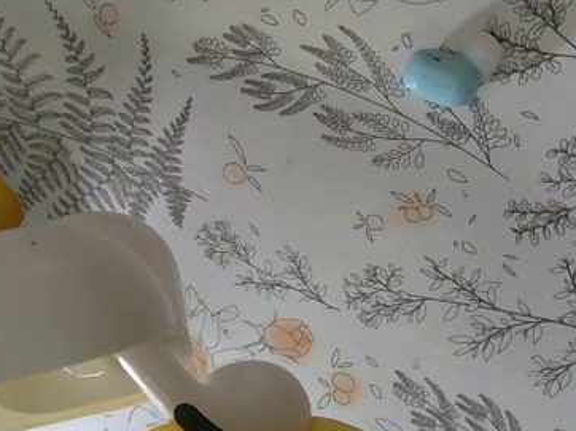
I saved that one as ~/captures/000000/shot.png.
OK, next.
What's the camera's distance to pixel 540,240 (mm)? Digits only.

197

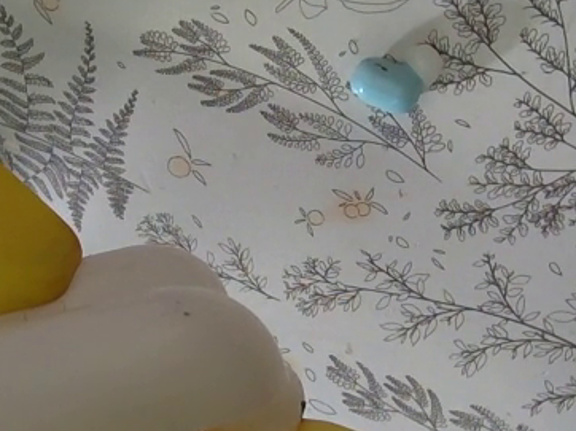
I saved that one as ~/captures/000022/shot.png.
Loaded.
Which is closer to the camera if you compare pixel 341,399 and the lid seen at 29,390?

lid seen at 29,390

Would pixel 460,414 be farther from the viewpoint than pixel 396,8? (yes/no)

yes

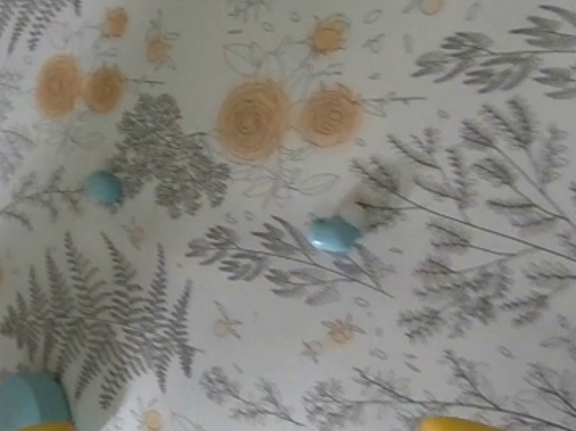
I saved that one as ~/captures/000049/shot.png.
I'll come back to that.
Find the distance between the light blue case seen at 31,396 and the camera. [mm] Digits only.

339

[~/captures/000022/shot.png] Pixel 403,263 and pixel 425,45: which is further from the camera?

pixel 403,263

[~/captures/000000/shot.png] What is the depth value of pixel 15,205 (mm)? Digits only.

98

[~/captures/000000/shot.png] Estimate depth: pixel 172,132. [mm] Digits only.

226

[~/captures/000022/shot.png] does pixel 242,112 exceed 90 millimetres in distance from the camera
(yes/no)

yes

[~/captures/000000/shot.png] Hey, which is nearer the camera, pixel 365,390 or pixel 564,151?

pixel 564,151

